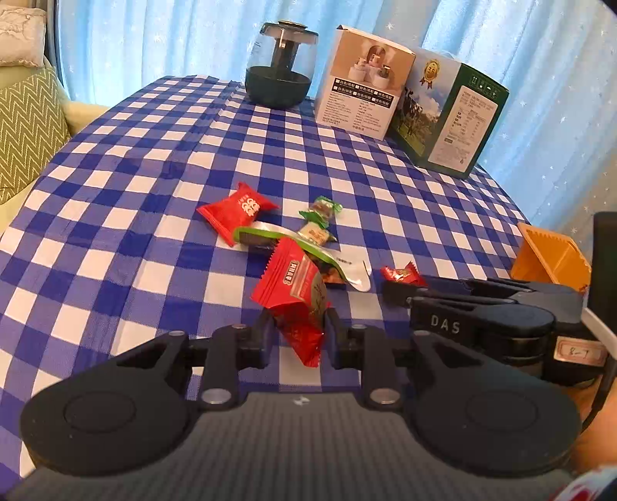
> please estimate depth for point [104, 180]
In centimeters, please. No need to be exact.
25 centimeters.
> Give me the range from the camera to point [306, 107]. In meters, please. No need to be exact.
0.53 meters.
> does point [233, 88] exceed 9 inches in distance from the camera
Yes.
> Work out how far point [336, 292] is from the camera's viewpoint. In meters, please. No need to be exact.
0.23 meters.
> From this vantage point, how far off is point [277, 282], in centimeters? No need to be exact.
14 centimeters.
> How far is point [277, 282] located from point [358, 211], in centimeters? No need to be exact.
20 centimeters.
